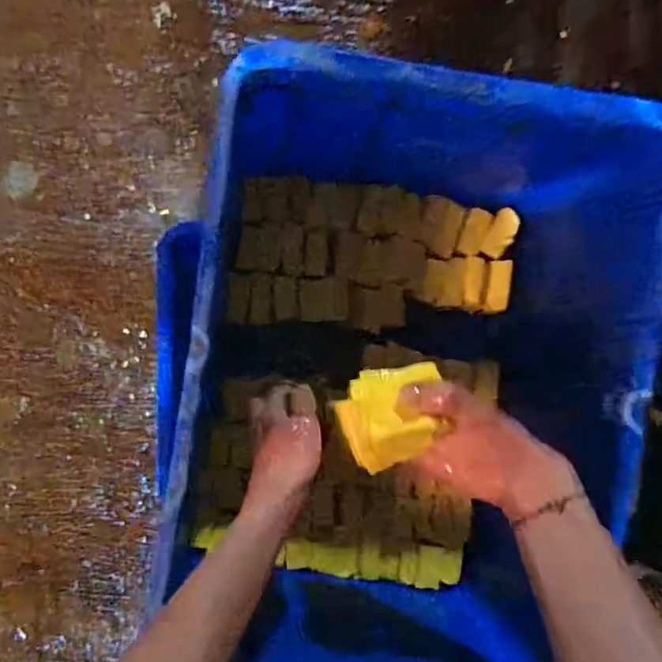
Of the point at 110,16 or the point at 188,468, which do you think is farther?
the point at 110,16

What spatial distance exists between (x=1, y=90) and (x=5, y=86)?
0.50 inches

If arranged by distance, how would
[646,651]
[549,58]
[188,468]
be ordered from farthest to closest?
[549,58] > [188,468] > [646,651]

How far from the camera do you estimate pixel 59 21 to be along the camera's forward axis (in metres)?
1.107

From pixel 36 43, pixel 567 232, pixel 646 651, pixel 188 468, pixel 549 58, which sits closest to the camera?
pixel 646 651

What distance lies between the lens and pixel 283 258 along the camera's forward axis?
629 mm

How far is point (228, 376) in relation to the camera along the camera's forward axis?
61.5 centimetres

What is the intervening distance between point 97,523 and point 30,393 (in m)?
0.310

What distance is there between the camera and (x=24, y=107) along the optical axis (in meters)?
1.115

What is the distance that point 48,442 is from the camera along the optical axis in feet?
3.603

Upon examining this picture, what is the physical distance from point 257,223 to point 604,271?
33.0cm

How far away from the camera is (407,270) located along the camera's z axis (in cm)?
64.4

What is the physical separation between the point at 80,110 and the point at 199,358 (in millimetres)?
943

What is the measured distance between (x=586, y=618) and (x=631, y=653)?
0.026 m

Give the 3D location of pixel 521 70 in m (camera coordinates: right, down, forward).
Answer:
(0.412, -0.573, 1.408)

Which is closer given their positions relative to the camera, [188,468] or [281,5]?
[188,468]

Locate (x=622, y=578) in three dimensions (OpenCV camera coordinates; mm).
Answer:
(172, 150, 352)

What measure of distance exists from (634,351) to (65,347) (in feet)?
3.315

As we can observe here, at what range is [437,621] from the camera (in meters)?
0.622

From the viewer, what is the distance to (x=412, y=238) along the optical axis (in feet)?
2.094

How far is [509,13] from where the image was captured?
4.462 feet

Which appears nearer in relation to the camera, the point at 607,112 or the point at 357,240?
the point at 607,112

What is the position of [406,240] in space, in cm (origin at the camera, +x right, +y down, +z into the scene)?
(7.6, -9.3, 63.6)
